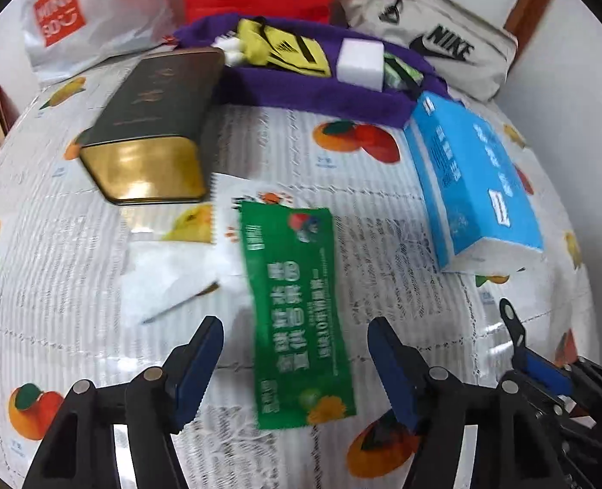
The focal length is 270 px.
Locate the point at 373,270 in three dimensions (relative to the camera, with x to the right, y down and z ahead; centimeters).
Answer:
(4.7, 1.7, 16.8)

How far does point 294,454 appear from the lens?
0.111 m

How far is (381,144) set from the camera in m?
0.230

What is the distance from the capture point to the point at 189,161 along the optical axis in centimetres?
13.4

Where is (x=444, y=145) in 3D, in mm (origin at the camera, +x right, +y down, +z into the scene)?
(111, -77, 173)

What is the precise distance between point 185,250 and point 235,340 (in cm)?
5.9

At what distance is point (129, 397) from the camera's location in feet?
0.184

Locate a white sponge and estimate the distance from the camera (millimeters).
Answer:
(360, 63), 233 millimeters

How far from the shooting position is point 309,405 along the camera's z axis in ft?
0.402

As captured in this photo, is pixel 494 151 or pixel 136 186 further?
pixel 494 151

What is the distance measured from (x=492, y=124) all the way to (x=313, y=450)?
0.506m

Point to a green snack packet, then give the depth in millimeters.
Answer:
(298, 311), 139 millimeters

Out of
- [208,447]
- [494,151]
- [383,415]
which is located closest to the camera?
[208,447]

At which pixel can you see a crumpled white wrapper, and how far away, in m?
[171,272], 0.141 m

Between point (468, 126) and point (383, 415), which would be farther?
point (468, 126)

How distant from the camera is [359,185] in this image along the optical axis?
0.201m

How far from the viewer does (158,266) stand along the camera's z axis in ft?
0.469

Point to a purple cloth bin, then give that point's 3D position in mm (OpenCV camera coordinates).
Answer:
(322,96), at (20, -136, 216)

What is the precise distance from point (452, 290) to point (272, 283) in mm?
133

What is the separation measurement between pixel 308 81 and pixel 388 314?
0.200 meters

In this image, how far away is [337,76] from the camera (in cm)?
24.7
